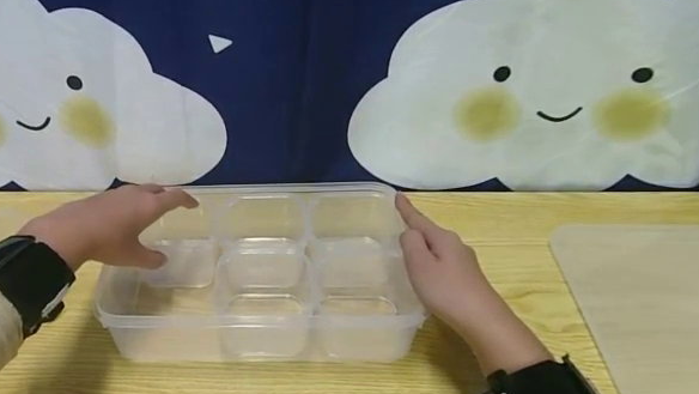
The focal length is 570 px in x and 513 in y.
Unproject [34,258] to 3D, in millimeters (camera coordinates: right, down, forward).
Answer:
(-211, 45, 351)

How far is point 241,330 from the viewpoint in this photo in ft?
1.71

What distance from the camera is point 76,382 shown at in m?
0.46

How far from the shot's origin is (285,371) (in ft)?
1.64

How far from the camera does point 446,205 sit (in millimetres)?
695

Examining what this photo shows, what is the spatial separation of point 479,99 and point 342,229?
21.6 cm

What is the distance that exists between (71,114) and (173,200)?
24.7 centimetres

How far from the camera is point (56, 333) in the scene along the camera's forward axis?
0.50 meters

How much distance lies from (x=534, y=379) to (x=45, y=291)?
33.1 centimetres

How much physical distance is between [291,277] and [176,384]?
0.528ft

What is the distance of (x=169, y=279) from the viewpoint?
567mm

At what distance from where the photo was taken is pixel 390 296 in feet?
1.86

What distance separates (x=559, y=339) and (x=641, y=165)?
29.1cm

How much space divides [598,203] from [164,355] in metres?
0.52

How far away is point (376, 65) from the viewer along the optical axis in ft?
2.12

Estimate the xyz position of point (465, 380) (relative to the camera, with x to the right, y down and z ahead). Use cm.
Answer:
(9.4, 17.2, 51.0)

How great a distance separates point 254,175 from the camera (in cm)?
68.7

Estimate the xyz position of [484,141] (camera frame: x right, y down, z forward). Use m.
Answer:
(0.146, -0.068, 0.712)
